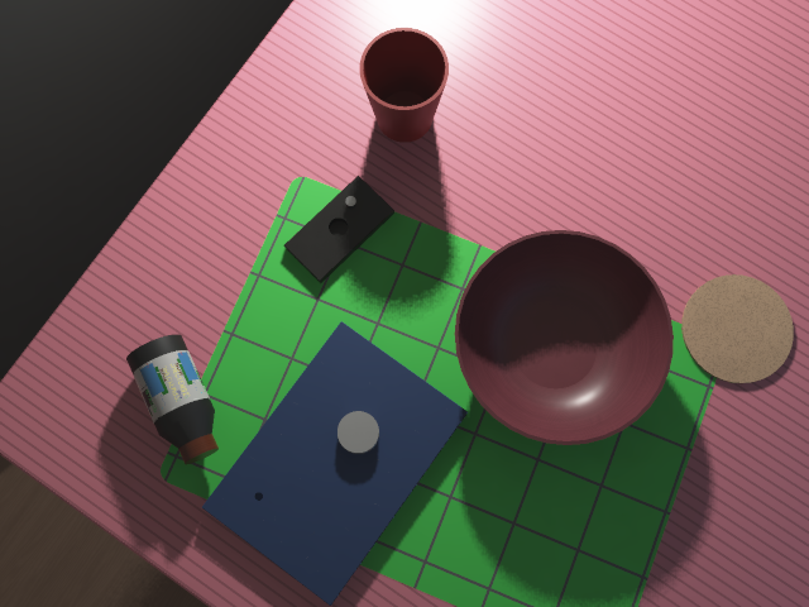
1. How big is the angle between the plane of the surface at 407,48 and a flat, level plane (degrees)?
83
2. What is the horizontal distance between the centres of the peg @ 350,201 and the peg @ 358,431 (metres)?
0.203
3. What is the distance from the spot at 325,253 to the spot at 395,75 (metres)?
0.171
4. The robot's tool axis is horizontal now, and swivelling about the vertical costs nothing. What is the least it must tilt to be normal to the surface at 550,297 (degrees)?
77
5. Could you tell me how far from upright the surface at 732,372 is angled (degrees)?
90
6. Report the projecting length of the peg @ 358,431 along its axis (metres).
0.013
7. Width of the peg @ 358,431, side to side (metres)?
0.035
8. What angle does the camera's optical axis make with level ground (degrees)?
77
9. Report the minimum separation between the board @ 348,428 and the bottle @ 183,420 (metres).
0.018
